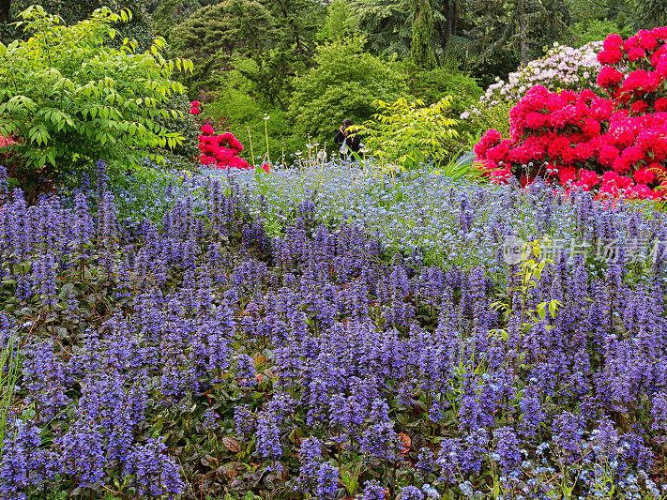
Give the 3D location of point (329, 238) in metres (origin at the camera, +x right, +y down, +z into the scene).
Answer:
(-0.03, -0.10, 5.45)

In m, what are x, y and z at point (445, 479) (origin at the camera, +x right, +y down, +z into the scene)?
(0.52, 1.07, 2.82)

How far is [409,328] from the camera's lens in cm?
422

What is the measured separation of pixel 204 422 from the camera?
10.7 feet

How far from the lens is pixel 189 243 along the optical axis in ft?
16.7

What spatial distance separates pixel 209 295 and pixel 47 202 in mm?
2090

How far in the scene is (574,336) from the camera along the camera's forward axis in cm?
388

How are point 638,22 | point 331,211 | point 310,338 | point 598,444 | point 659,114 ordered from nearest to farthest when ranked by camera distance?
1. point 598,444
2. point 310,338
3. point 331,211
4. point 659,114
5. point 638,22

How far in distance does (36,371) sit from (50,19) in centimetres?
437

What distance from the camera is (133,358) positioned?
3.62 metres

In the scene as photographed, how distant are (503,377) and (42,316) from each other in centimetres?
308

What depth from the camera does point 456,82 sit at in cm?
2002

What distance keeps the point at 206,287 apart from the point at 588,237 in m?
3.32

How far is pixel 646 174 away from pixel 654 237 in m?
2.46

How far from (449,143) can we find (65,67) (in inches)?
362

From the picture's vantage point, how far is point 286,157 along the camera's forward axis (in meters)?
19.4

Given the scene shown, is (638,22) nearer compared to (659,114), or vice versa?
(659,114)

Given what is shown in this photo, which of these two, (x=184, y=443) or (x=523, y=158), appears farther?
(x=523, y=158)

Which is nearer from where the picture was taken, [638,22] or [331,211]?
[331,211]

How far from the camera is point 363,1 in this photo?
23808 mm

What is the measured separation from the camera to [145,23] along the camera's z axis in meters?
14.2

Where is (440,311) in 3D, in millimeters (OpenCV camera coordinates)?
(769, 445, 4345)

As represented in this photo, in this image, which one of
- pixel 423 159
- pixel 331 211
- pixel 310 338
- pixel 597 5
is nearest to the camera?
pixel 310 338
